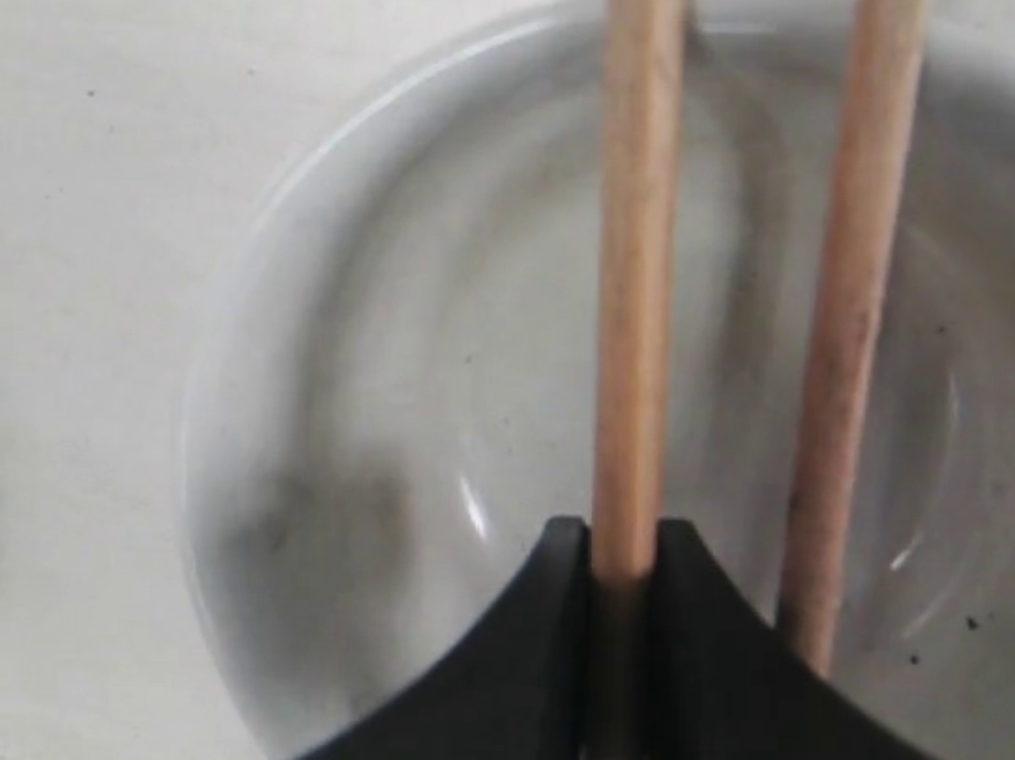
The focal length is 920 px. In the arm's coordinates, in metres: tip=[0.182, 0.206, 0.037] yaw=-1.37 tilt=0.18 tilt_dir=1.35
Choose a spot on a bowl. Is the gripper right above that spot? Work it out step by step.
Bowl: pixel (392, 399)
Where the gripper would land: (638, 494)
Offset right in the picture ≈ -0.040 m
Offset up in the picture ≈ 0.016 m
Picture right, in the arm's axes = (cos(yaw), sin(yaw)) = (cos(-1.37), sin(-1.37)) = (0.199, -0.980)
Picture up, in the arm's axes = (-sin(yaw), cos(yaw)) = (0.980, 0.199)
Move = offset right × picture right + offset up × picture up = -0.040 × (0.199, -0.980) + 0.016 × (0.980, 0.199) = (0.008, 0.042) m
Target = tip + move = (0.182, 0.206) + (0.008, 0.042) = (0.190, 0.248) m
Length of the move = √(0.008² + 0.042²) = 0.043 m
Lined up (within 0.02 m)? 0.043 ≥ 0.02, so no
